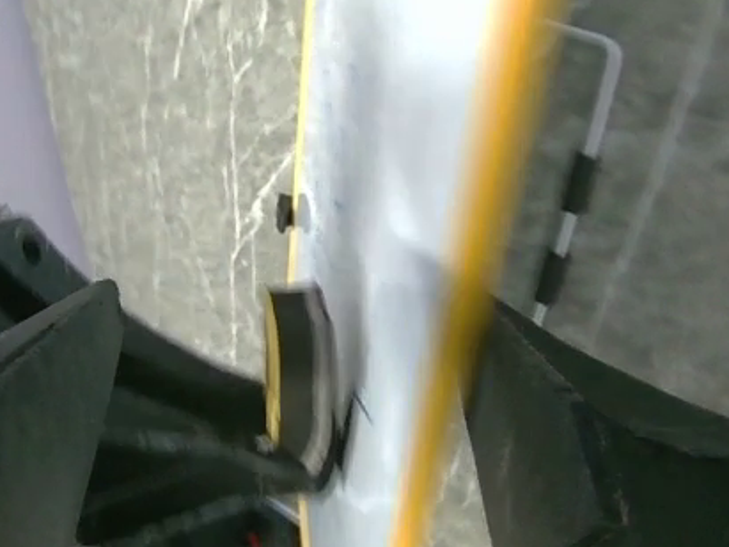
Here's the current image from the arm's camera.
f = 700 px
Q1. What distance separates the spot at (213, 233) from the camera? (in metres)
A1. 0.564 metres.

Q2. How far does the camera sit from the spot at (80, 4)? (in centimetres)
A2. 61.4 centimetres.

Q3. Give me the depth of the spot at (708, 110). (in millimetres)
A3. 262 millimetres.

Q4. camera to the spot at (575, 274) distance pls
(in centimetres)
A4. 32.9 centimetres.

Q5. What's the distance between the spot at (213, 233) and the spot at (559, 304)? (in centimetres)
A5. 31.4 centimetres.

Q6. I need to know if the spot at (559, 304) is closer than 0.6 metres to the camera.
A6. Yes.

